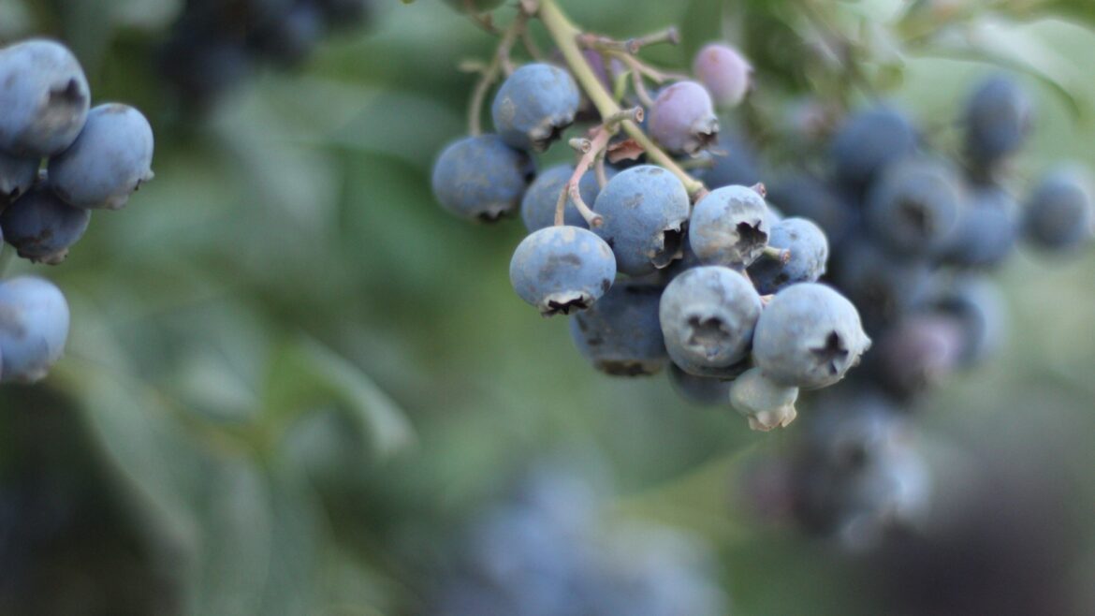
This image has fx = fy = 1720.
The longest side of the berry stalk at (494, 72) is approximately 0.018 meters.
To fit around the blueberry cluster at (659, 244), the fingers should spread 0.041 meters.
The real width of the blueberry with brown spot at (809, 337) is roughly 0.013 meters.
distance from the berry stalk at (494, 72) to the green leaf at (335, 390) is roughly 0.099 meters
